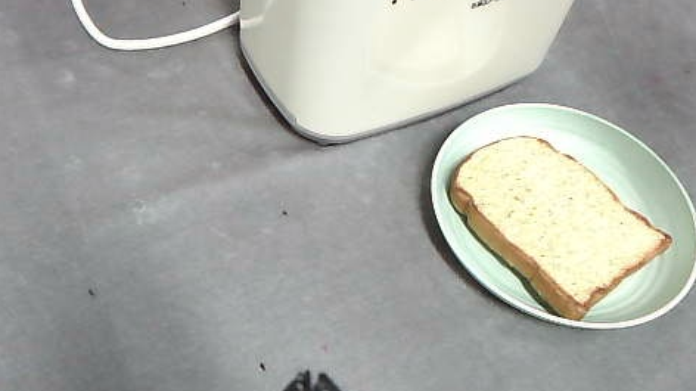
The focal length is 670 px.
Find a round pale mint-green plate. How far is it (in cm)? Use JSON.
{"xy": [620, 160], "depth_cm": 54.6}
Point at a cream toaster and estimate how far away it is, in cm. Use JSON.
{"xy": [391, 15], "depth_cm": 41.5}
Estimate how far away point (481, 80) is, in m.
0.529
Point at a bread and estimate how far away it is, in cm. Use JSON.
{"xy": [531, 201], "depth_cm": 49.5}
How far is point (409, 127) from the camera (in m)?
0.548
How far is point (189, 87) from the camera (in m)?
0.548
